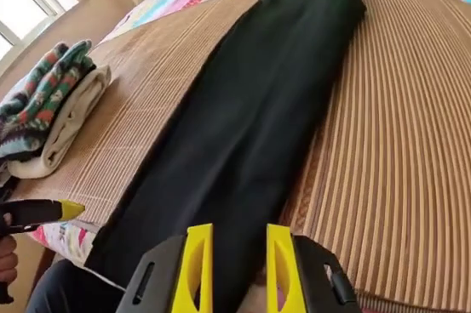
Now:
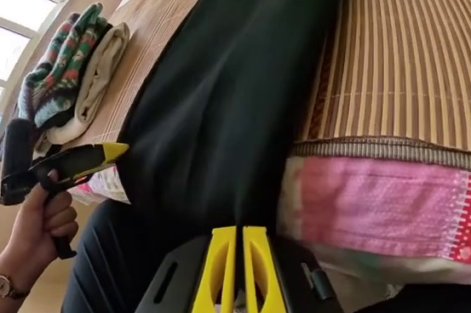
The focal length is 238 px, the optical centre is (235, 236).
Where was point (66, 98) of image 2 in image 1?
[35, 138]
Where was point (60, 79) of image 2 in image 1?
[34, 118]
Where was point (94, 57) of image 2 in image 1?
[71, 98]
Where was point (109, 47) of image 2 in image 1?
[88, 90]
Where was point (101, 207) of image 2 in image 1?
[60, 268]
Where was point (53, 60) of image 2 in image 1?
[30, 93]
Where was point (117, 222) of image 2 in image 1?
[76, 287]
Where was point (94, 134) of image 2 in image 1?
[59, 185]
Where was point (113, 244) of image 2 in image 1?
[71, 310]
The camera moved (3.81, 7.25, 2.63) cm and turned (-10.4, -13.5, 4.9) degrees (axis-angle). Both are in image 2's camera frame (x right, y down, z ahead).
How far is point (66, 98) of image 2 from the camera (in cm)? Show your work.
Same point in image 1: (35, 138)
Lens distortion: too large to triangulate
Depth ≈ 46.4 cm
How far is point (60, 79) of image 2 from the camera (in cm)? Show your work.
Same point in image 1: (34, 118)
Lens distortion: too large to triangulate
Depth ≈ 42.5 cm
